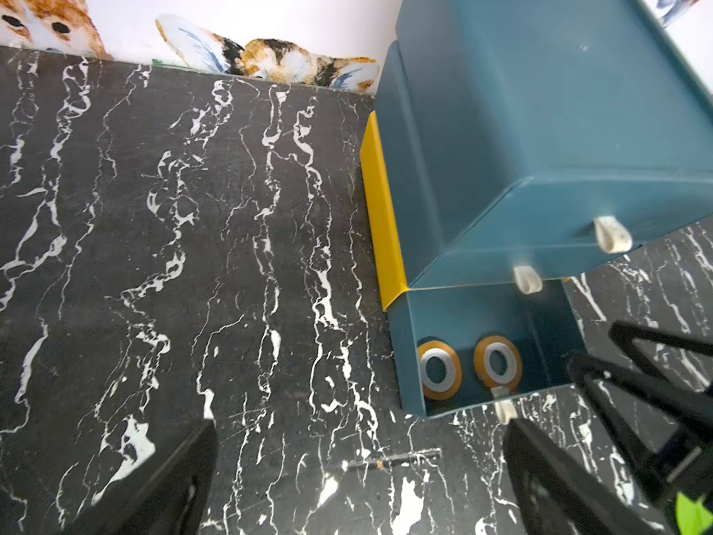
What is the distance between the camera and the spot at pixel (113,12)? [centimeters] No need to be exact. 37 cm from the camera.
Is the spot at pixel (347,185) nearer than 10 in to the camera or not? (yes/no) No.
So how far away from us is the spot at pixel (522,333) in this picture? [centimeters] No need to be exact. It's about 36 cm away.
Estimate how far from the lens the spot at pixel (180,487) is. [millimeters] The depth is 76 mm.
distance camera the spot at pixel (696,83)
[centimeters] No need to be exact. Maybe 20 cm.
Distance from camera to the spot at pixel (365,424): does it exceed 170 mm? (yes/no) Yes.
